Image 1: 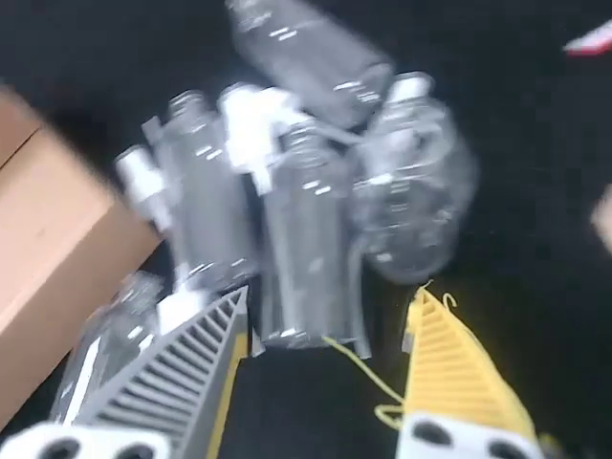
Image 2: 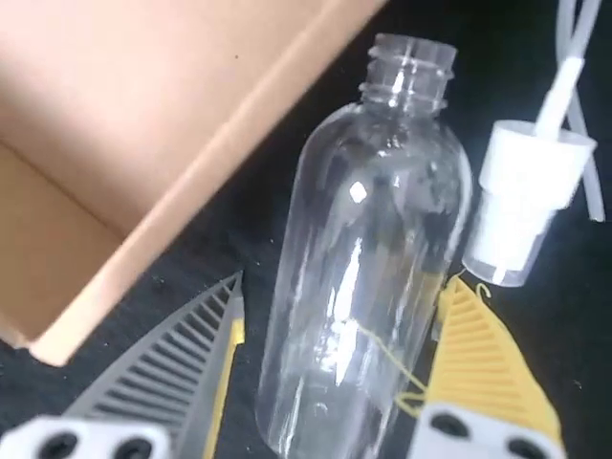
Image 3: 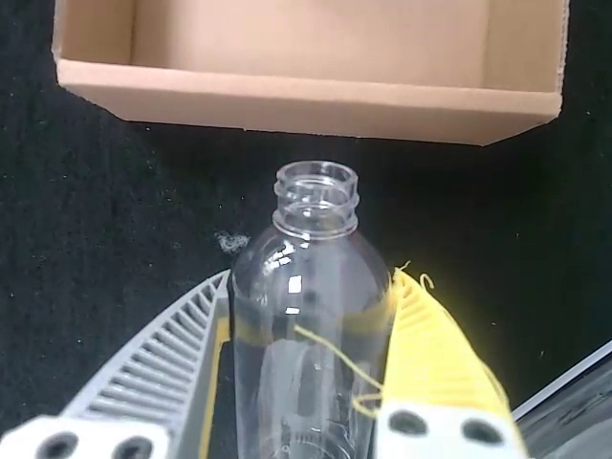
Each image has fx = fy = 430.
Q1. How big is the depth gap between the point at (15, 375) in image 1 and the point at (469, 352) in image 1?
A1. 12.4 cm behind.

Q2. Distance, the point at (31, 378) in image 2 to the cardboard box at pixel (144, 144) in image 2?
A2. It comes to 11.4 cm.

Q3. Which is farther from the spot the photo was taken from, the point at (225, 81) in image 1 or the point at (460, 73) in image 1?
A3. the point at (225, 81) in image 1

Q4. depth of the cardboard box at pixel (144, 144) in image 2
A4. Looks like 14.0 cm.

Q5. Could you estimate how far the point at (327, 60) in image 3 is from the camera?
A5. I'd estimate 19.3 cm.

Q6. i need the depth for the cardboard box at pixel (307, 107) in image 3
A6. The camera is 15.1 cm from the cardboard box at pixel (307, 107) in image 3.

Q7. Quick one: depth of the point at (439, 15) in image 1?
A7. Estimated at 26.9 cm.

